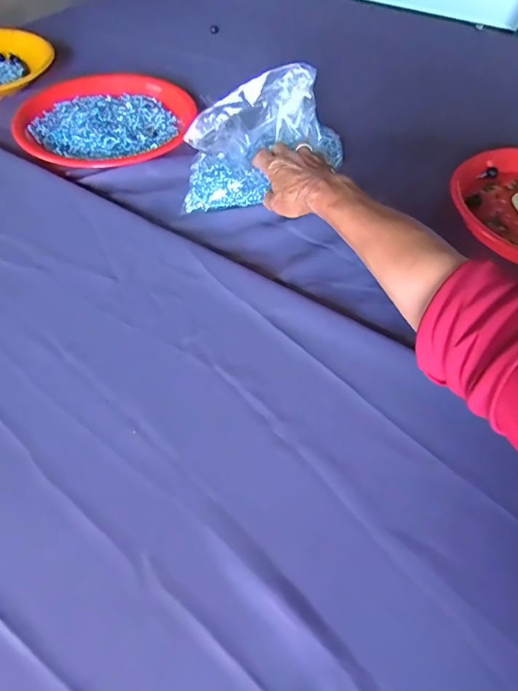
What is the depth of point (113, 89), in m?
0.628
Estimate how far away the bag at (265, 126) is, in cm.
52.9
